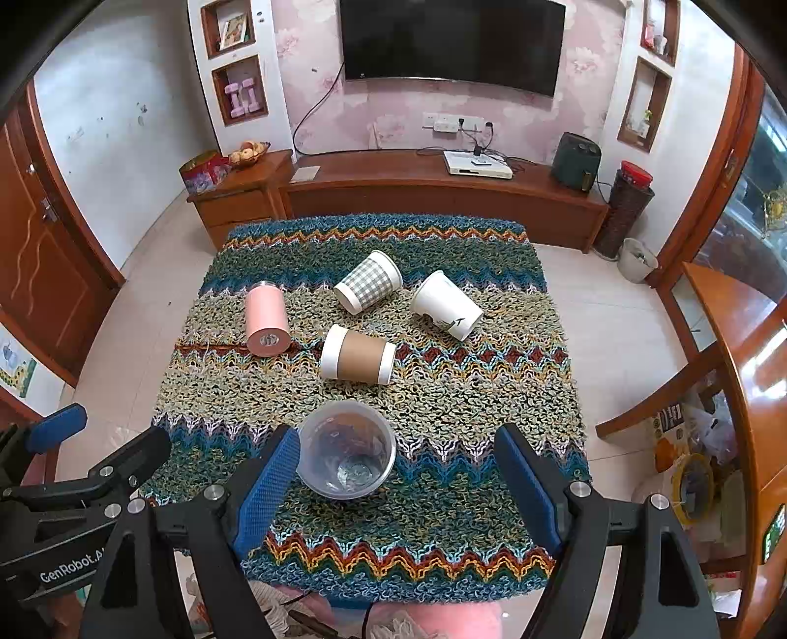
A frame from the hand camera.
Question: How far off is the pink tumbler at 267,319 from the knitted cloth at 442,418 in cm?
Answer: 26.5 cm

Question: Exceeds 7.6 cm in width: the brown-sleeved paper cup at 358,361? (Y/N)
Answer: N

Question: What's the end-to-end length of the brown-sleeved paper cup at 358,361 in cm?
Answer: 8.5 cm

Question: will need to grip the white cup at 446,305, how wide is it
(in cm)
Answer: 6.0 cm

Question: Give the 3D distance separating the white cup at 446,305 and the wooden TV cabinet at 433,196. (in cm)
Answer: 114.3 cm

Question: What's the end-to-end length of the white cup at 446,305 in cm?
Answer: 9.1 cm

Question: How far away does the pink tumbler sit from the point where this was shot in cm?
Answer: 38.4 cm

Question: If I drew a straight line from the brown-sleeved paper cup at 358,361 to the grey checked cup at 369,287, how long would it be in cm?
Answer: 12.2 cm

